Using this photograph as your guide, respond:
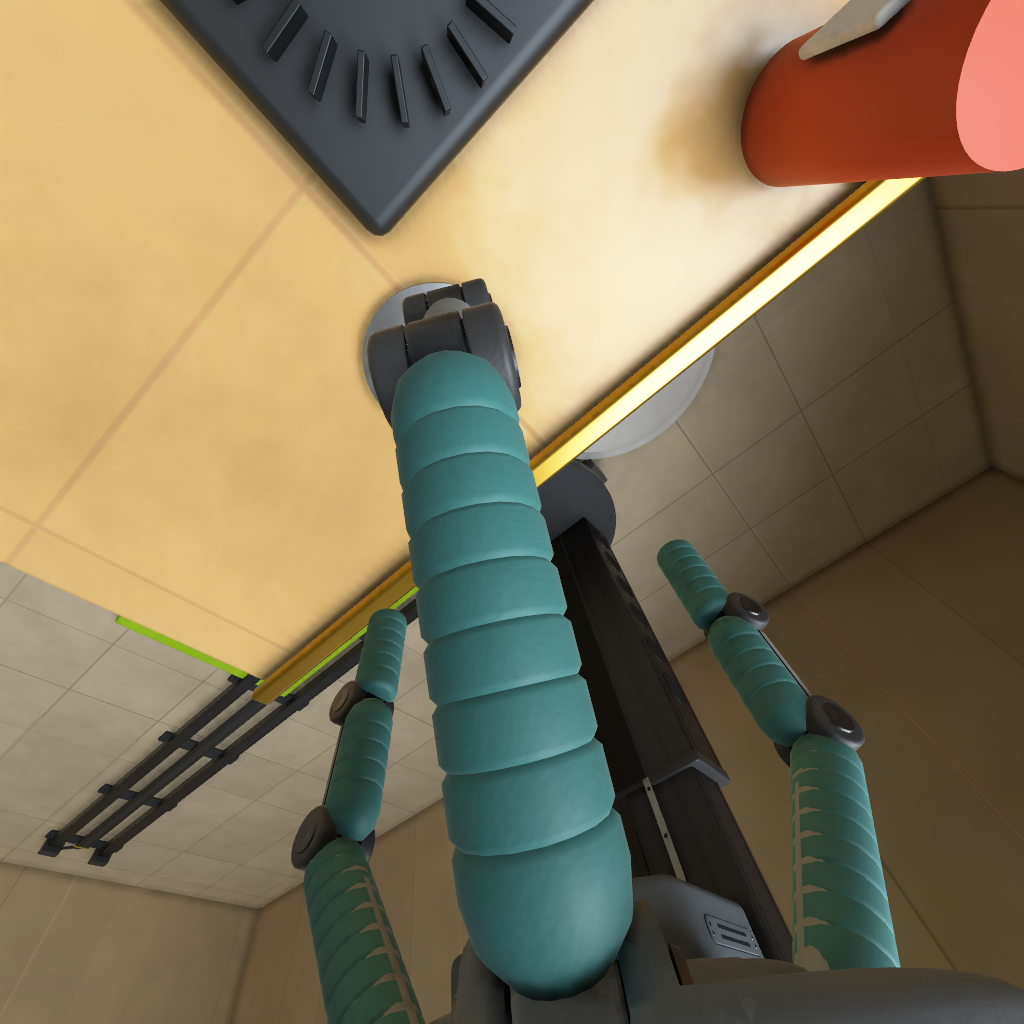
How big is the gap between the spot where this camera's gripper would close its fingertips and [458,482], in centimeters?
12.9

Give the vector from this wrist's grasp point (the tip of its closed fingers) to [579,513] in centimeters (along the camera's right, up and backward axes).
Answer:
(16.9, -0.2, -97.5)

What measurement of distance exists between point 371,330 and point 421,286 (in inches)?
1.47

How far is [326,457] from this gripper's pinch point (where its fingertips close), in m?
0.179

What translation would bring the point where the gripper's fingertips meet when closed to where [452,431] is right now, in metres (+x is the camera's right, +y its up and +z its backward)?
(-0.006, 0.011, 0.127)

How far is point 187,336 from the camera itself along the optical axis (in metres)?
0.253

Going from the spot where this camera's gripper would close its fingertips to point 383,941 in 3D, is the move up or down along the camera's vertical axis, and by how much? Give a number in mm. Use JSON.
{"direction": "down", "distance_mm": 89}

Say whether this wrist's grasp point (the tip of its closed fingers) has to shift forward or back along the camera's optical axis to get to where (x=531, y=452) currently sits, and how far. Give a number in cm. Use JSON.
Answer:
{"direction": "forward", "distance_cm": 14.4}

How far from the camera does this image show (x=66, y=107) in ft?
0.655

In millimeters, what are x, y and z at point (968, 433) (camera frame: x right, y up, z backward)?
(1478, 254, -1487)

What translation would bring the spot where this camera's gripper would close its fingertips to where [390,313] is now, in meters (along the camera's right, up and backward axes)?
(-0.067, 0.113, -0.080)

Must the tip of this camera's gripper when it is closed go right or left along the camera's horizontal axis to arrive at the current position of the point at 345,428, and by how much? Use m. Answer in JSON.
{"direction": "left", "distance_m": 0.106}

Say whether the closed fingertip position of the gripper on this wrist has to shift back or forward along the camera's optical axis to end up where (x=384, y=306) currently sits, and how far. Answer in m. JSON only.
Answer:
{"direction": "forward", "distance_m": 0.077}

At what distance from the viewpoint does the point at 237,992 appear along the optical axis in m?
2.442

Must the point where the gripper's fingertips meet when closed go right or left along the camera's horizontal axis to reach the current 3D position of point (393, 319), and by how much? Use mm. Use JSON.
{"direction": "left", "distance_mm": 66}

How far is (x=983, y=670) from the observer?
4.219ft

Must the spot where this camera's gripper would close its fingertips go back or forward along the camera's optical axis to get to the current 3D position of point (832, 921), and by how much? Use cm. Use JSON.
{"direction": "back", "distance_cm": 9.5}

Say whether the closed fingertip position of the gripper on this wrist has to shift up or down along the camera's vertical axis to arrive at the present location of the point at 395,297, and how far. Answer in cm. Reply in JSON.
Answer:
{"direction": "up", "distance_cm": 12.0}
